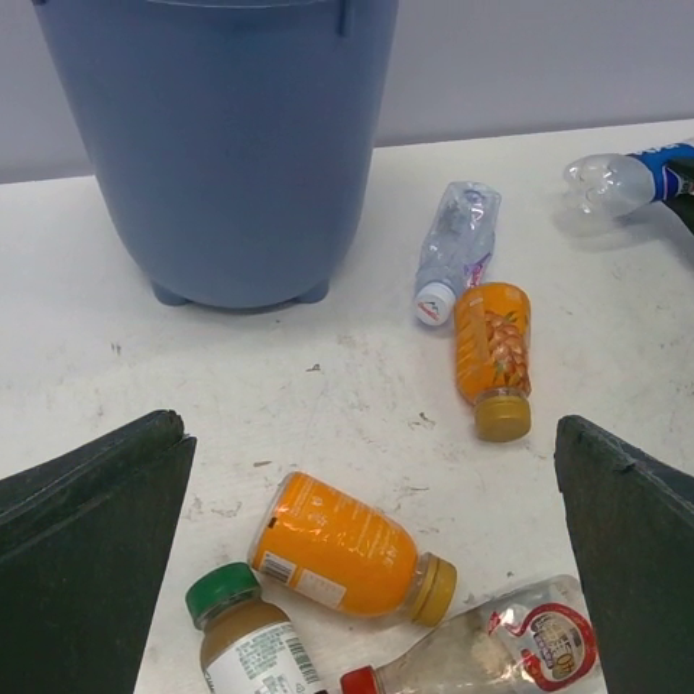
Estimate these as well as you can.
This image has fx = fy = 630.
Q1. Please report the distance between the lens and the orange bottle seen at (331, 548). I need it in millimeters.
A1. 348 mm

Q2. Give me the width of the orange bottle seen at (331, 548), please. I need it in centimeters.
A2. 5.9 cm

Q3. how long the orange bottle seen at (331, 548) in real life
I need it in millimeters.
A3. 117 mm

